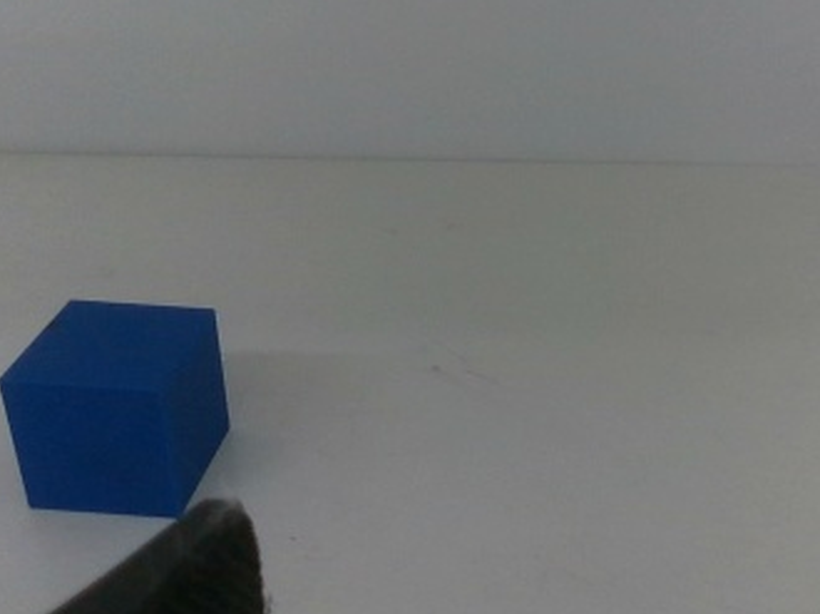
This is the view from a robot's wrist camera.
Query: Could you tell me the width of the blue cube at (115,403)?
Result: 7.5cm
